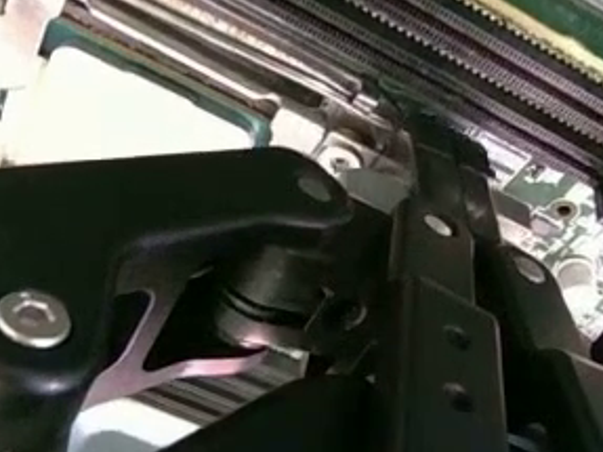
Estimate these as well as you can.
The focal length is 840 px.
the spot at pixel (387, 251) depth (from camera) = 11.3 centimeters
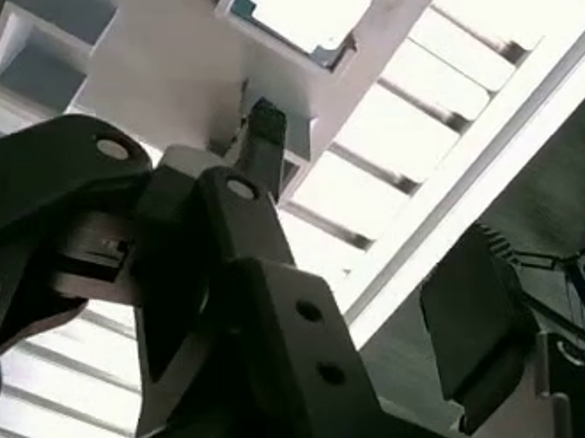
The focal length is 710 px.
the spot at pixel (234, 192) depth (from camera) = 11.2 centimeters
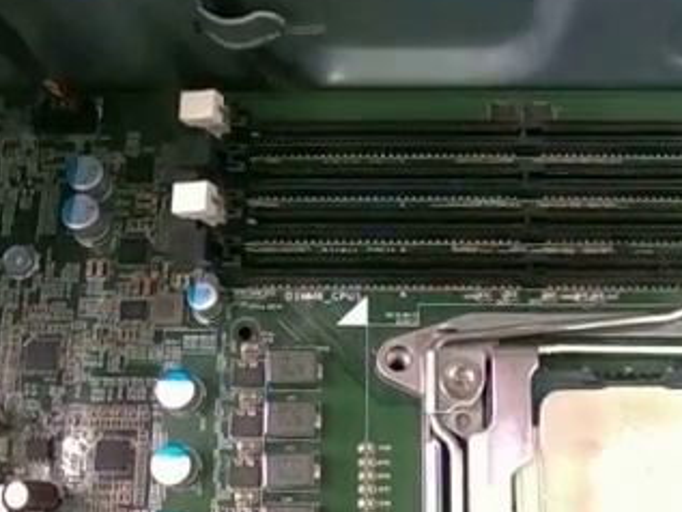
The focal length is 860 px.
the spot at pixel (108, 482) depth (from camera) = 17.1 centimeters
